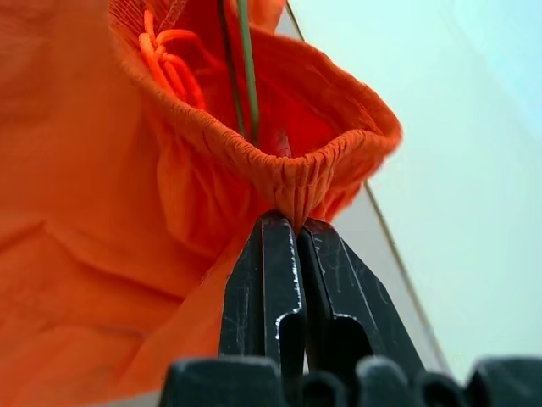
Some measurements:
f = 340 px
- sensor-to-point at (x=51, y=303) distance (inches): 6.6
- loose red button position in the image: no loose red button in this image
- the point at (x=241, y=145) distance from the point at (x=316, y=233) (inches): 1.1
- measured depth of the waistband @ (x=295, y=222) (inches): 3.3
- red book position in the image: no red book in view
